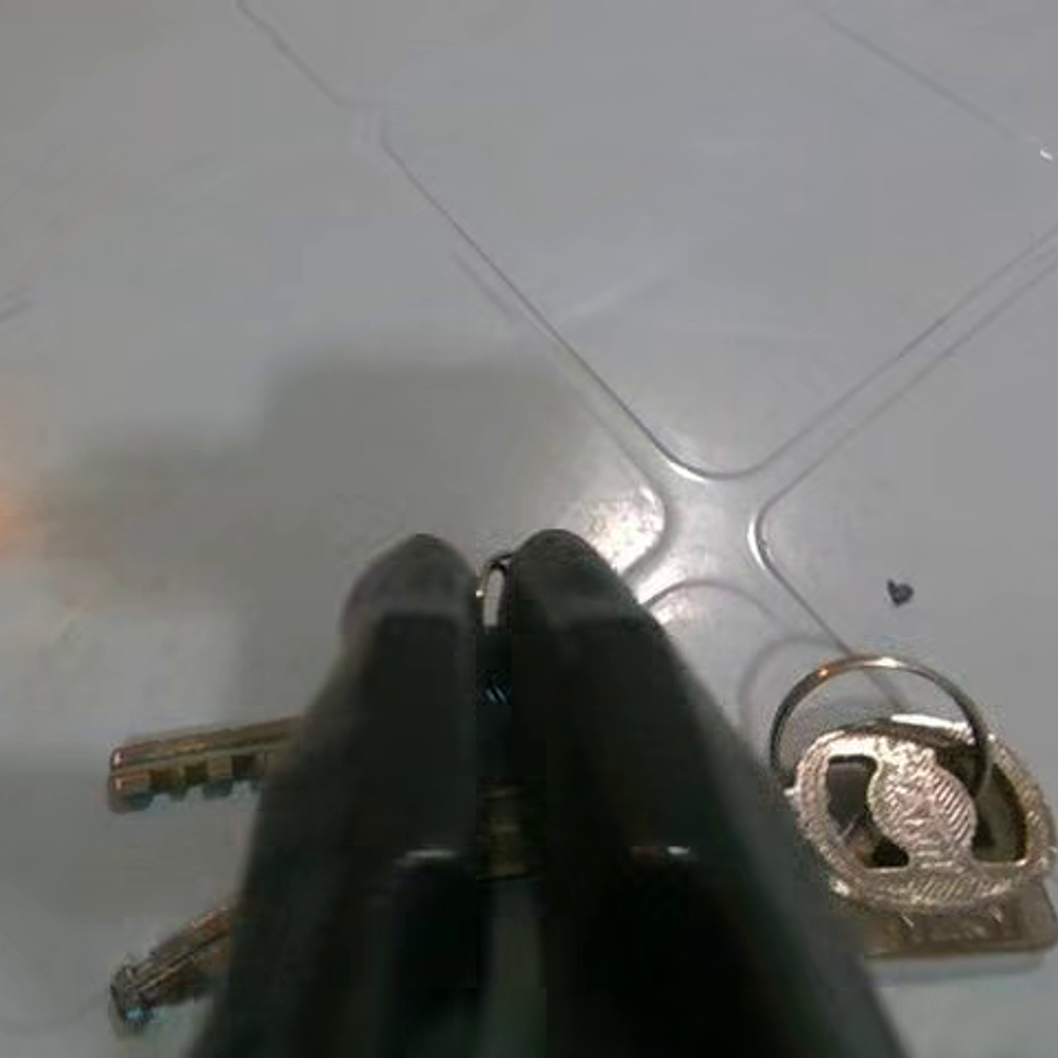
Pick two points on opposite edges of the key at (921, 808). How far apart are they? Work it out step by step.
Actual size ≈ 2.6 cm
Edges: (918, 716), (928, 956)
Size in the image = √((928 − 918)² + (956 − 716)²) = 240 px
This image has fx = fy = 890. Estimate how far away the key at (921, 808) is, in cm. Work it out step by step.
Distance from the camera = focal length × actual size / size in the image = 890 × 2.6 / 240 = 9.6 cm
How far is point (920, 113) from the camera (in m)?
0.187
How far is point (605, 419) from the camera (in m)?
0.140
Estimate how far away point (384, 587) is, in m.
0.096
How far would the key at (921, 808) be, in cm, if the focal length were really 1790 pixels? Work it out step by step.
Distance from the camera = focal length × actual size / size in the image = 1790 × 2.6 / 240 = 19.4 cm
